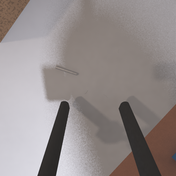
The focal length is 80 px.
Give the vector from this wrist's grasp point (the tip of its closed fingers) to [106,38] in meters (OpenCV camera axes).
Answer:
(0.024, -0.116, 0.013)

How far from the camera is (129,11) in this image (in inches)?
5.63

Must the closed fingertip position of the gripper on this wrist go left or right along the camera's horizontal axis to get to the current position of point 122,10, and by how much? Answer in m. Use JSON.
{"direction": "right", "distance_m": 0.050}

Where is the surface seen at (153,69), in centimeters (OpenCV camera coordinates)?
(12.5, -3.5, 15.7)

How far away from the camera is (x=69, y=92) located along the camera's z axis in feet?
0.498

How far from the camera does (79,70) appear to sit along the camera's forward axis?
14.9 cm

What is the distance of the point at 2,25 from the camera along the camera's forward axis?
0.402 ft

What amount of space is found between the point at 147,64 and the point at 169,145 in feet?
5.742

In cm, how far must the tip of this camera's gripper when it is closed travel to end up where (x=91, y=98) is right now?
2.4

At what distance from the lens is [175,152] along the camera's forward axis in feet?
4.002

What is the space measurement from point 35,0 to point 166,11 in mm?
226

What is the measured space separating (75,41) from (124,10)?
0.333ft

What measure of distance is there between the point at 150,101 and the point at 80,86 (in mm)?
145

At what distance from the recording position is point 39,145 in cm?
15.9

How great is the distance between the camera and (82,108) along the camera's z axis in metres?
0.157

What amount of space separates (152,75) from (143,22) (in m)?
0.096

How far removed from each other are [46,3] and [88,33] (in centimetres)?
8.2

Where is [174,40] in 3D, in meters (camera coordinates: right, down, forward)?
(0.161, -0.090, 0.153)

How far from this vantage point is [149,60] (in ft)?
0.507

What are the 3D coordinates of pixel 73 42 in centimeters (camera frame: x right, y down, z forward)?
(-2.6, -7.9, 14.3)

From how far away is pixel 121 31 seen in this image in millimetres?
146
